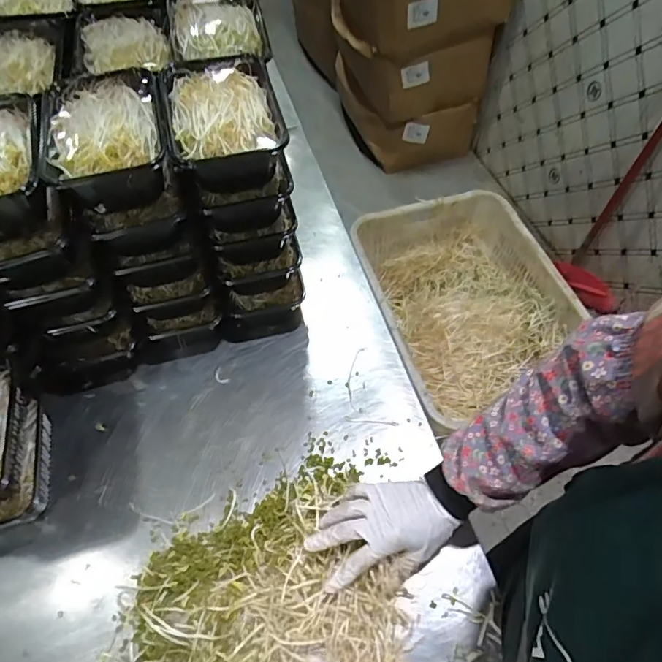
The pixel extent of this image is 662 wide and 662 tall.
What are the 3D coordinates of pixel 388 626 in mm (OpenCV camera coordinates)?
(62, 318, 507)

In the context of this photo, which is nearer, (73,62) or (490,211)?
(73,62)

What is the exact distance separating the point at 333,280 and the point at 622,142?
1.22 meters

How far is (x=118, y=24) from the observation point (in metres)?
0.62

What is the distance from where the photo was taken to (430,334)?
45.17 inches

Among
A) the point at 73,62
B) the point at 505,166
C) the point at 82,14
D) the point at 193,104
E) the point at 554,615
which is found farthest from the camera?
the point at 505,166

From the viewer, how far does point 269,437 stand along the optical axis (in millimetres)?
638

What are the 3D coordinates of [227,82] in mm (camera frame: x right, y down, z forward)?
(-117, -281, 533)

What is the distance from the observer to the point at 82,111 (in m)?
0.51

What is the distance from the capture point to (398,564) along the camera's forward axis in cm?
52.4

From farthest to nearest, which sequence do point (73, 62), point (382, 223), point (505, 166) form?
point (505, 166)
point (382, 223)
point (73, 62)

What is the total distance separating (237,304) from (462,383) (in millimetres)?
592

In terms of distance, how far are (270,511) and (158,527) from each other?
13.9 cm

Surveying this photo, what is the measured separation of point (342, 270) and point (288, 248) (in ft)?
0.49

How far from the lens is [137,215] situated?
537mm

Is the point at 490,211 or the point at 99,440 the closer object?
the point at 99,440

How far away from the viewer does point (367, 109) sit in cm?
195.3

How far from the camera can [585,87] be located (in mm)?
1510

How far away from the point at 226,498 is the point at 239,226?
0.34m

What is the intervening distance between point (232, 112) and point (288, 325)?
323 millimetres

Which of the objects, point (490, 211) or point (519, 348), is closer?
point (519, 348)

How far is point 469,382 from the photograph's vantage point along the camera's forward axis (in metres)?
1.06

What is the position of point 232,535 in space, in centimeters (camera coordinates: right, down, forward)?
(-11.7, 24.3, 55.8)
